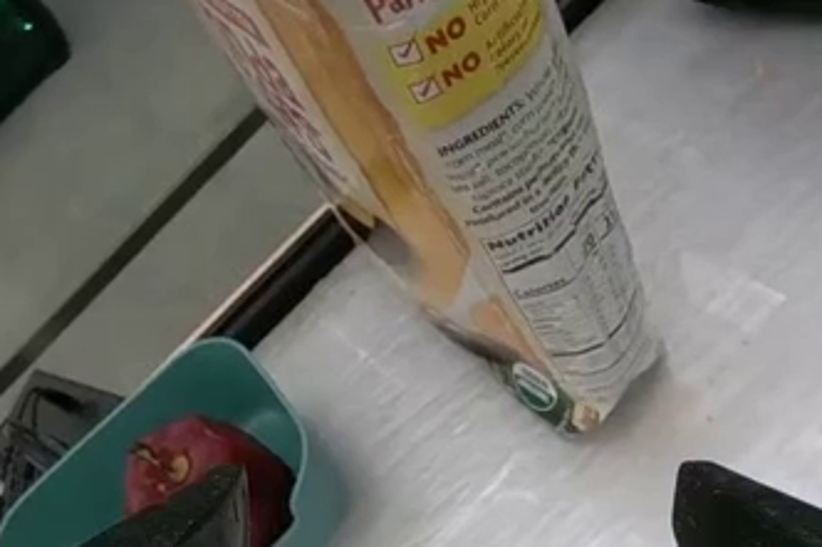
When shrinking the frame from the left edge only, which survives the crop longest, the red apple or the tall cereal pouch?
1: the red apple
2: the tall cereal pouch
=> 2: the tall cereal pouch
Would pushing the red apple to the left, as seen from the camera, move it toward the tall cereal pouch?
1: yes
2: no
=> 2: no
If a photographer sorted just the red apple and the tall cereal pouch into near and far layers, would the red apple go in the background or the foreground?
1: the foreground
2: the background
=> 2: the background
